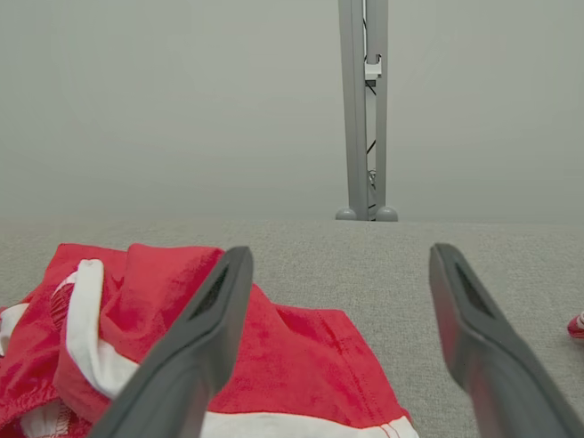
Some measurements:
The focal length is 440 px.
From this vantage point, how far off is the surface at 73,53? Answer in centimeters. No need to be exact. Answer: ~79 cm
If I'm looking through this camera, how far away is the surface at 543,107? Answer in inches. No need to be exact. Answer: ~26 in
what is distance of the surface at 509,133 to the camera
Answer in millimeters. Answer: ~686 mm
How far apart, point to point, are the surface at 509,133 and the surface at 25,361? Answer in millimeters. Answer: ~694 mm
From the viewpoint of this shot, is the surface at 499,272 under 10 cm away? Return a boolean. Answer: false
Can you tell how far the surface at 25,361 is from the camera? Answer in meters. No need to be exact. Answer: ~0.28 m
